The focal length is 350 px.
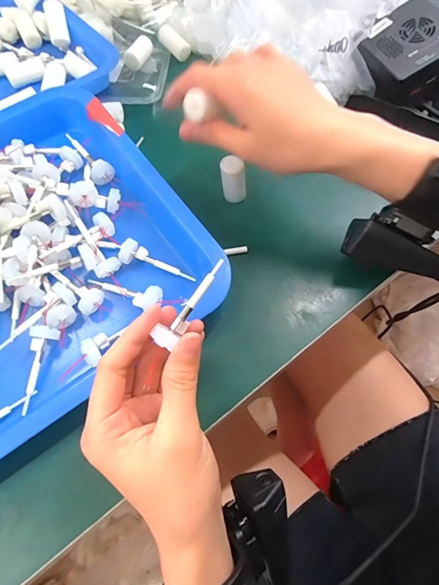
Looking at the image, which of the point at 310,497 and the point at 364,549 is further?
the point at 310,497

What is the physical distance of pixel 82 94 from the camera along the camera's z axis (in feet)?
1.037

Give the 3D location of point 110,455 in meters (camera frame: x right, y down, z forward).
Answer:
(-0.055, 0.083, 0.177)

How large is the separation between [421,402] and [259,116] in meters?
0.377

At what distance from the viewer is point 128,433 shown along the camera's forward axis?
0.597ft

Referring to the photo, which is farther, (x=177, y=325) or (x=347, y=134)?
(x=347, y=134)

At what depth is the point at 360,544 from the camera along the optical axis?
1.125 ft

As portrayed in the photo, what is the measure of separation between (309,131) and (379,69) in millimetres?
172

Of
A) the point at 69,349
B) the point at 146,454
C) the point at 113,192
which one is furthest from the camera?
the point at 113,192

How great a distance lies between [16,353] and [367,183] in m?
0.288

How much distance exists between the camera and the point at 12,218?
0.860 ft

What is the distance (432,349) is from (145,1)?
0.867 m

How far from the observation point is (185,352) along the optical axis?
18.5cm

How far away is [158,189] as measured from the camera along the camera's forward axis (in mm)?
282

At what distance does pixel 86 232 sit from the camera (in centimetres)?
27.7

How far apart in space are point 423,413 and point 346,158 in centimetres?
32.4

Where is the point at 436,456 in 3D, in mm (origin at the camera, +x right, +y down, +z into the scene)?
(233, 176, 370)

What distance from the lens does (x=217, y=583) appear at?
0.597 feet

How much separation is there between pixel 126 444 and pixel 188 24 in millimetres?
460

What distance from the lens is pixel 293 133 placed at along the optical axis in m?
0.224

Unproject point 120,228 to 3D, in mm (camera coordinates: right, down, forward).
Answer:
(-84, -54, 293)

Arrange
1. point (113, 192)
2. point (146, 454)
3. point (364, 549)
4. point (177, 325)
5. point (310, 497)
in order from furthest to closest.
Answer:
point (310, 497) → point (364, 549) → point (113, 192) → point (177, 325) → point (146, 454)

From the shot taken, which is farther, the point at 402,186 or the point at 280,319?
the point at 280,319
